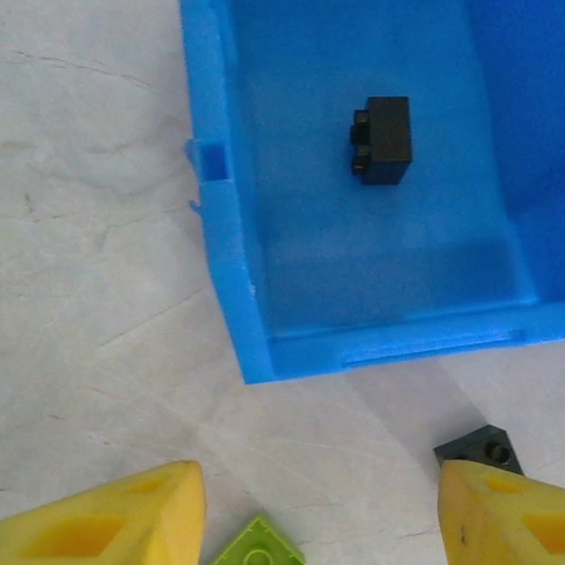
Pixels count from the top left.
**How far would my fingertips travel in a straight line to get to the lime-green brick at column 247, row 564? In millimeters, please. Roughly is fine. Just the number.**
160

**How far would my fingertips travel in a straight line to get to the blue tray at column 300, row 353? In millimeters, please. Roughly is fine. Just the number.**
99

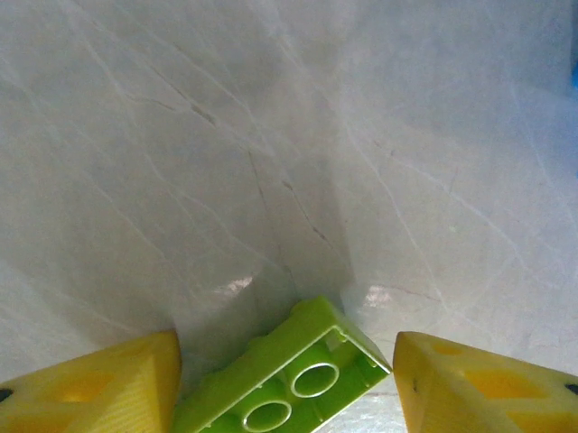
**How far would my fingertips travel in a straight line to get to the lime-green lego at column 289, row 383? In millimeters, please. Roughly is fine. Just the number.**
12

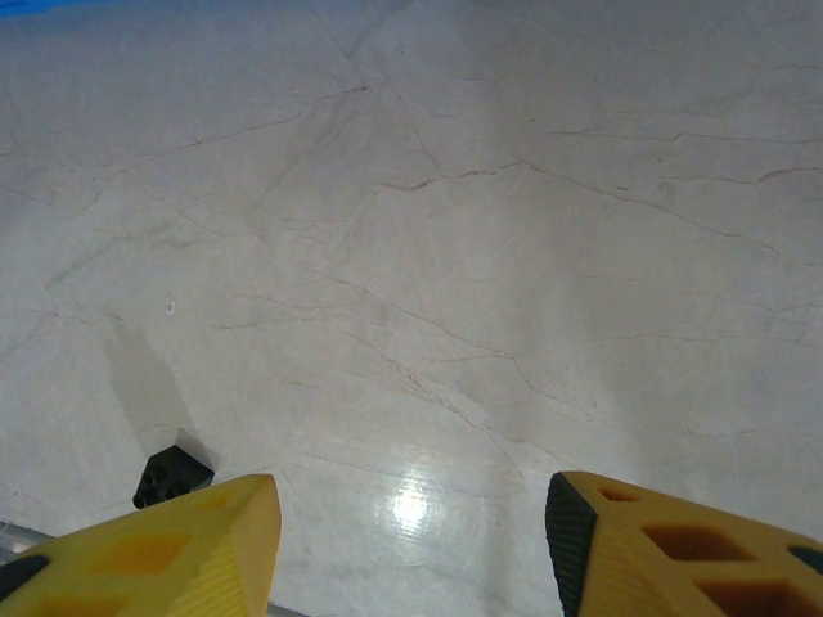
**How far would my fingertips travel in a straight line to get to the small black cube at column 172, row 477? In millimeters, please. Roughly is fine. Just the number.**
229

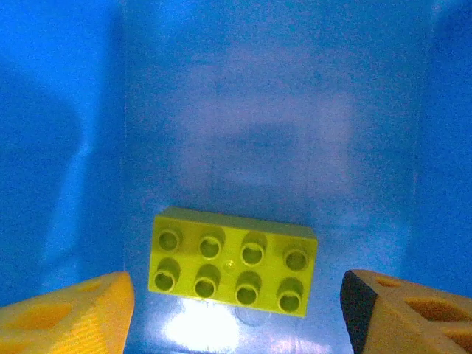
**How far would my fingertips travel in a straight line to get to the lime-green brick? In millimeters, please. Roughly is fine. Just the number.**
25

